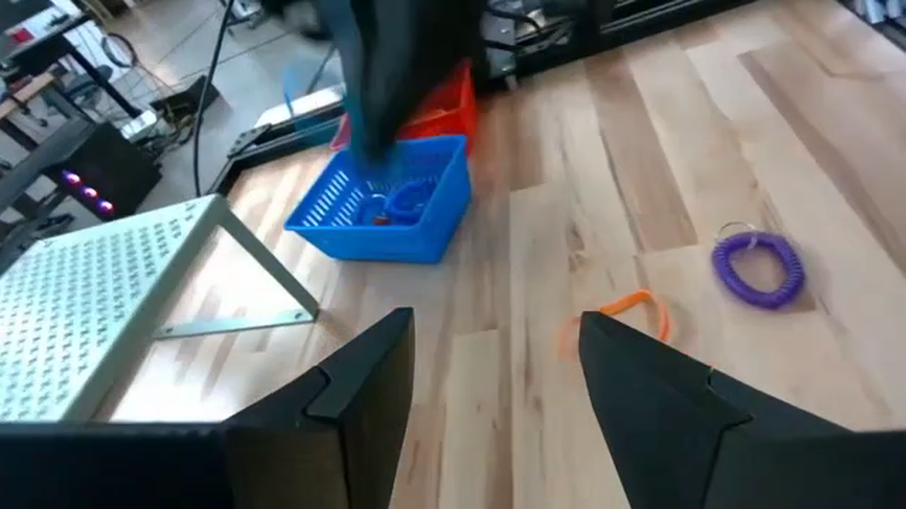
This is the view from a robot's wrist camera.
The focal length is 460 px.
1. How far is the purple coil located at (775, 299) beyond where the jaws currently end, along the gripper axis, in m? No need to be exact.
0.14 m
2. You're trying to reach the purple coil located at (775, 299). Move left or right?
Right
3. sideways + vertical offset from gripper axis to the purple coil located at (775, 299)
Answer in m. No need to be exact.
Right: 0.17 m / down: 0.05 m
